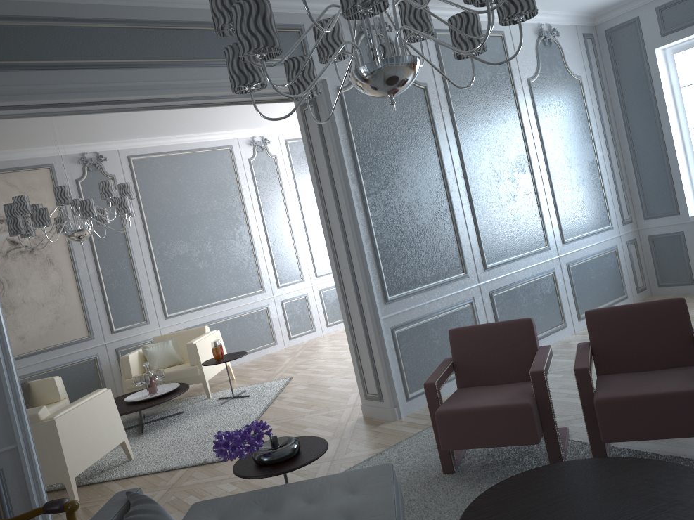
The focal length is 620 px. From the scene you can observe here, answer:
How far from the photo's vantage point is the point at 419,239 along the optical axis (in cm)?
430

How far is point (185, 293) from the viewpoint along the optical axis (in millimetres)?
7076

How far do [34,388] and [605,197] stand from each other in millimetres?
5464

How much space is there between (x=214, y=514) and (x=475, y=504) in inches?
36.9

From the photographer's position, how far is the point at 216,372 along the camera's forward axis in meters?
6.15

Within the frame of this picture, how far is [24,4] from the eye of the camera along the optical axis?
9.64 feet

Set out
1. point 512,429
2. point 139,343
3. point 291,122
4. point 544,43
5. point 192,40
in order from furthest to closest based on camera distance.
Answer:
point 291,122 → point 139,343 → point 544,43 → point 192,40 → point 512,429

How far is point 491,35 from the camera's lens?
4.97 meters

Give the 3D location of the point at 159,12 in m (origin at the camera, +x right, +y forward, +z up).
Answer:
(-1.01, 3.33, 1.33)

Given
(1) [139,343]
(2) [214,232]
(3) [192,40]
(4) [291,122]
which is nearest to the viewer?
(3) [192,40]

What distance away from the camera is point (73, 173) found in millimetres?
6477

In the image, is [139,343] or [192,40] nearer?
[192,40]

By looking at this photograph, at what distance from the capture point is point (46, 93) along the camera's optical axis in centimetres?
297

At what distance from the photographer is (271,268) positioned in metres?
7.75

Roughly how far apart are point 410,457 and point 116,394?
166 inches

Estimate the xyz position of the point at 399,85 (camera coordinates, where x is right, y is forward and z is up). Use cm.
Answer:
(16, 192, 54)

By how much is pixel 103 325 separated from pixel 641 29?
19.6 feet

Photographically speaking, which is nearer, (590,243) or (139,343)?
(590,243)

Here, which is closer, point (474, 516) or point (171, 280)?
point (474, 516)

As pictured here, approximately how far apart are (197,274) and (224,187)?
1104 millimetres

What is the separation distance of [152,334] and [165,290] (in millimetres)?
501

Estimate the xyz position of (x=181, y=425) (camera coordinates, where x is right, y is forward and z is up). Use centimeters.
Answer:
(-135, 510, -134)

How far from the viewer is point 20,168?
243 inches
